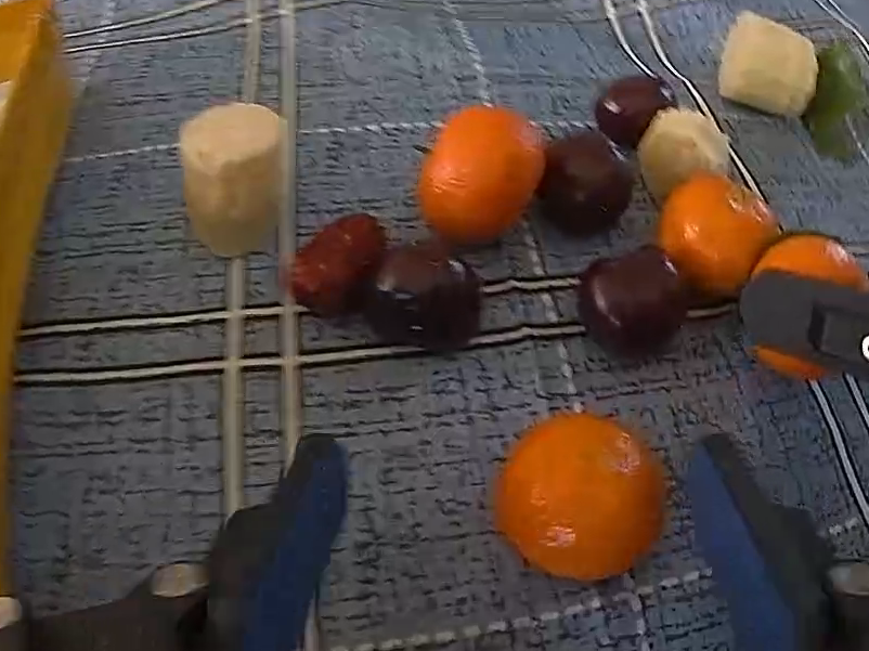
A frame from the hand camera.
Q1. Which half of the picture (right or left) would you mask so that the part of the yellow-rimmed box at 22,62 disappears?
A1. Left

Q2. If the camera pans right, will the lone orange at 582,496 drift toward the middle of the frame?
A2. Yes

